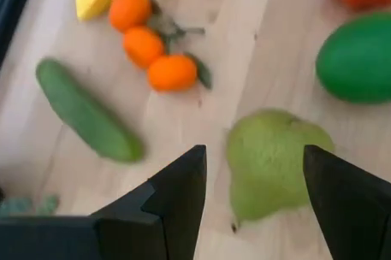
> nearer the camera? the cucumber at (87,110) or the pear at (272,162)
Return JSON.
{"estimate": "pear"}
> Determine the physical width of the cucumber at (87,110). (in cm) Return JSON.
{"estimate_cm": 3.7}
